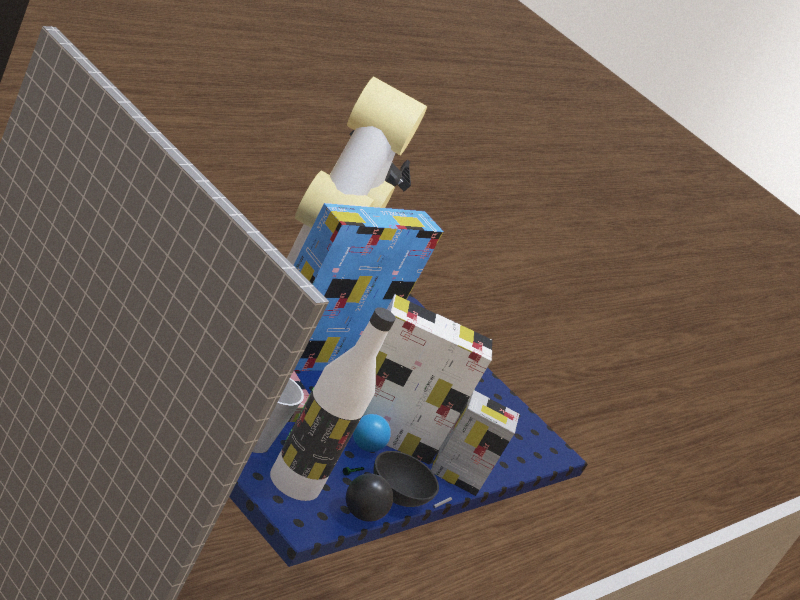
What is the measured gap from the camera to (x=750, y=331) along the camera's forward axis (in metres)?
5.082

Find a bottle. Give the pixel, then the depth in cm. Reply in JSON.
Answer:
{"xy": [331, 414], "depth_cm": 192.5}

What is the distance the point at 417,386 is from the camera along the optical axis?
2.151m

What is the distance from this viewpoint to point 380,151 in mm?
2302

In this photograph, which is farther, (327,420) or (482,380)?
(482,380)

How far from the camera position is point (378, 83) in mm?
2305

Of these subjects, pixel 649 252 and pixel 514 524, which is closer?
pixel 514 524

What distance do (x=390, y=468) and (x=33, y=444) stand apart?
0.535m

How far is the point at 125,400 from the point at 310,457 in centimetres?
31.8

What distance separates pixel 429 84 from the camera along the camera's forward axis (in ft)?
18.760

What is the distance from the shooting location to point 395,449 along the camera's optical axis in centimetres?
220.6

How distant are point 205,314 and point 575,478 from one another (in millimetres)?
2237

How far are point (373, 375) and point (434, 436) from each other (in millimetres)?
298

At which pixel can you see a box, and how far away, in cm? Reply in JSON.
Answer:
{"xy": [360, 270], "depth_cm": 219.0}

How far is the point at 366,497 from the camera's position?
1.982m

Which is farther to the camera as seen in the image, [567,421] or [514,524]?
[567,421]

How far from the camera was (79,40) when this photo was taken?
15.027 ft

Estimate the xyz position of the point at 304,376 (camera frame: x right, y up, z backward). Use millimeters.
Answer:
(-150, -120, -2262)

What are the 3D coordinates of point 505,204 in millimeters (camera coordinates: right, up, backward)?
(369, 334, -5039)
